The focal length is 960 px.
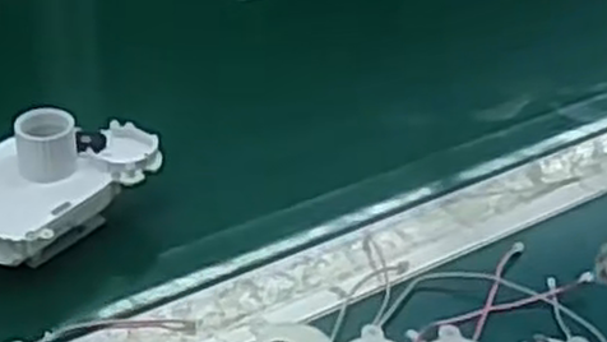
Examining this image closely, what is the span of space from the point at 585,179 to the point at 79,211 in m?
0.27

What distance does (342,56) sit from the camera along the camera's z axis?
103.8 centimetres

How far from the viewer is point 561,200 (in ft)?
1.68

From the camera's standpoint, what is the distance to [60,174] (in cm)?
43.7

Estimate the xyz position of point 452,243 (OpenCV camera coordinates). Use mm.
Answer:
(72, 35, 471)

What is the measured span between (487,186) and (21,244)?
24.6 cm

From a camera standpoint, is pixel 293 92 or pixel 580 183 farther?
pixel 293 92

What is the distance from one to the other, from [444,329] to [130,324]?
0.429ft

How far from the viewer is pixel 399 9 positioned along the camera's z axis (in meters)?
1.04

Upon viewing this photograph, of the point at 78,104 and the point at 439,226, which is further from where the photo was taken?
the point at 78,104

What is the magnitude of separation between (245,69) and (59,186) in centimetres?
58.7

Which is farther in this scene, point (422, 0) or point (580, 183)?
point (422, 0)

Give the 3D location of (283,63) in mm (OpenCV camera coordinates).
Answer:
(-21, -115, 1021)

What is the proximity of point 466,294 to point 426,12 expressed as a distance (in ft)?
2.12

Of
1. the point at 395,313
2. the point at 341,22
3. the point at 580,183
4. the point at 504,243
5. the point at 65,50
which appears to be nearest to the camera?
the point at 395,313

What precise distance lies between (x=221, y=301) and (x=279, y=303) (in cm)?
2.6

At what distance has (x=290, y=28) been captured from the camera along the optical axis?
1.02m

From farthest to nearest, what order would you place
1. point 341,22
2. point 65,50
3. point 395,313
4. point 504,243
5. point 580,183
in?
point 341,22, point 65,50, point 580,183, point 504,243, point 395,313

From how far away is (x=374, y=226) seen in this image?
47.5cm

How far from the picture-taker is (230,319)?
418mm

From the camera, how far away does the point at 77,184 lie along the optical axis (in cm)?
43.5

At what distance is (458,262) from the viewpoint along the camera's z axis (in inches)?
18.08

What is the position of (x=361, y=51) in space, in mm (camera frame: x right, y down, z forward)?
(62, -129, 1040)
